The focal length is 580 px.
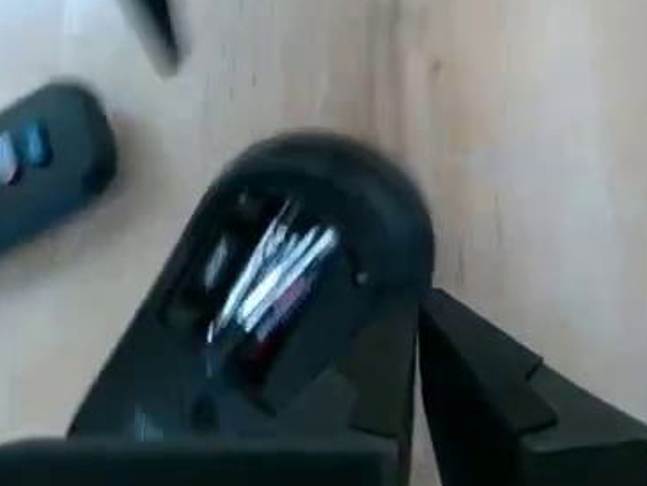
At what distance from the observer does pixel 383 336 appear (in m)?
0.082

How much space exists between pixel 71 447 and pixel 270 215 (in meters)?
0.090

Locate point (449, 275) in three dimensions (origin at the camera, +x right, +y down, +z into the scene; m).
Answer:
(0.032, 0.008, 0.146)

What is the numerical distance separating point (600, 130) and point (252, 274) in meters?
0.095

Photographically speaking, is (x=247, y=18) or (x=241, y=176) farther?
(x=247, y=18)

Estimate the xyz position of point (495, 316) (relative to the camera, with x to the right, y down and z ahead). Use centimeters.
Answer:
(4.3, 1.8, 14.0)

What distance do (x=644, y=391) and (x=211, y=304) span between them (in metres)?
0.099

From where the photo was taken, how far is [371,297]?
0.115 m

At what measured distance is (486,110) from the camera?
0.498ft

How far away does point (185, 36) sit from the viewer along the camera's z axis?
186 mm

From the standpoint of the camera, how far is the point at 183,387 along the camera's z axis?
0.399 ft

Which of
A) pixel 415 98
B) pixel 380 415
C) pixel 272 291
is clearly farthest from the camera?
pixel 415 98

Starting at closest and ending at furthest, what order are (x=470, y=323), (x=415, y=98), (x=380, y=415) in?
(x=380, y=415) < (x=470, y=323) < (x=415, y=98)

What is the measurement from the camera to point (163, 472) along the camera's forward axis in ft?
0.114

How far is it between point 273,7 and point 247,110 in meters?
0.035

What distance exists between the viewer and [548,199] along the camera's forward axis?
14.2 cm

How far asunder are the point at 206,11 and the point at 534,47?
0.104 meters

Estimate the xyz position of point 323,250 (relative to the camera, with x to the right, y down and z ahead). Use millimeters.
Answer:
(0, 2, 119)

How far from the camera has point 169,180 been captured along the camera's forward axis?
6.95 inches

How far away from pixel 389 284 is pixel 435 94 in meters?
0.067

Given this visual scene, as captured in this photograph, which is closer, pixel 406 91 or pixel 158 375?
pixel 158 375

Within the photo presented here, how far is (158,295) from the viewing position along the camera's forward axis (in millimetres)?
129

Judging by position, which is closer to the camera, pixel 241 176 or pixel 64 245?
pixel 241 176
